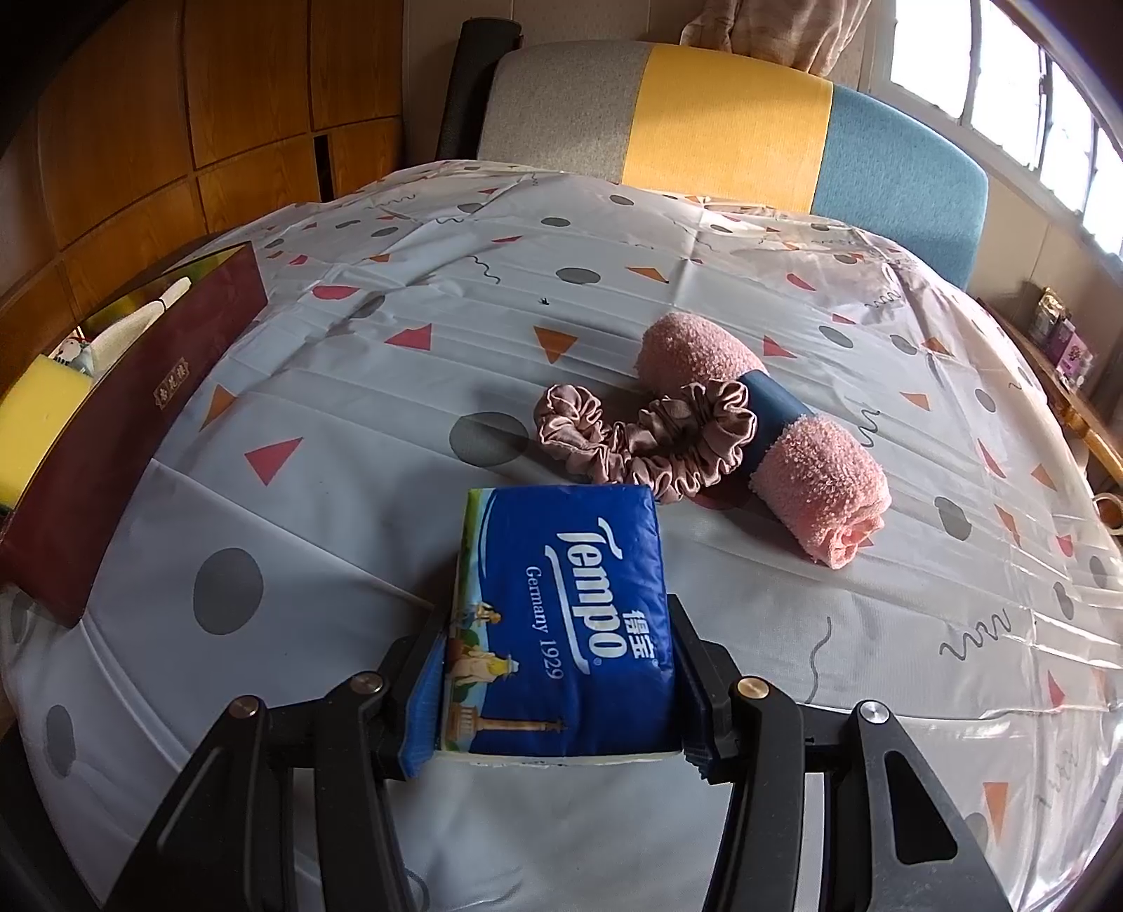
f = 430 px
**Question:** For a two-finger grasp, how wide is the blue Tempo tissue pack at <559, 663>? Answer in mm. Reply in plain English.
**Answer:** From the image, the width of the blue Tempo tissue pack at <559, 663> is estimated at 51 millimeters.

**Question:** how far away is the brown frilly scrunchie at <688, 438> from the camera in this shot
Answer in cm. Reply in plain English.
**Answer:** Seen from the camera, the brown frilly scrunchie at <688, 438> lies at a depth of 14.9 centimeters.

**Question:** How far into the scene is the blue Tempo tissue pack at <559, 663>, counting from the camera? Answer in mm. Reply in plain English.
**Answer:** The depth of the blue Tempo tissue pack at <559, 663> is 89 millimeters.

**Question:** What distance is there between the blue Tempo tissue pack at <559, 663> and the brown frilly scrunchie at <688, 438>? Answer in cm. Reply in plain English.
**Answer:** Going straight from the blue Tempo tissue pack at <559, 663> to the brown frilly scrunchie at <688, 438> covers 9.4 centimeters.

